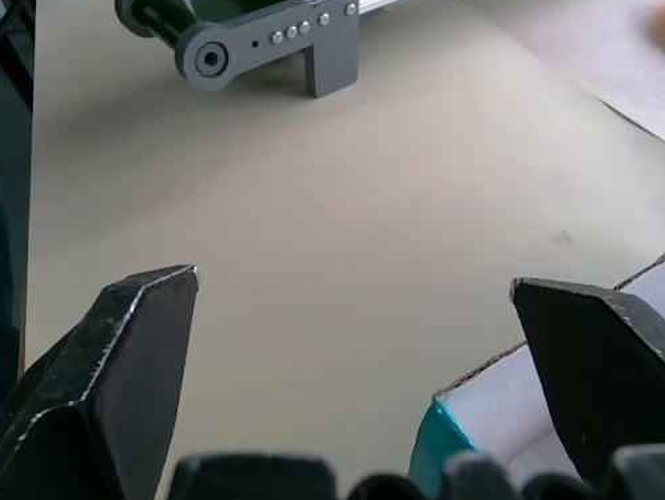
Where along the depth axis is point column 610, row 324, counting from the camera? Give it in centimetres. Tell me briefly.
Point column 610, row 324 lies at roughly 7.4 cm from the camera.
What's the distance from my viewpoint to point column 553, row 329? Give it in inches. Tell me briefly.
From the viewpoint of this photo, point column 553, row 329 is 3.5 in away.
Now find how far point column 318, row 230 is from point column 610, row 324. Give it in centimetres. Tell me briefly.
Point column 318, row 230 lies at a distance from point column 610, row 324 of about 20.7 cm.
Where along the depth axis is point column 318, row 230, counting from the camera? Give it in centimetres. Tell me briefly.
Point column 318, row 230 sits 27.4 cm from the camera.
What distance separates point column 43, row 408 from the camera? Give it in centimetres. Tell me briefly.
The distance between the lens and point column 43, row 408 is 5.6 cm.
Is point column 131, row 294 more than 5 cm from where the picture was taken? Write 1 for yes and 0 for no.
1
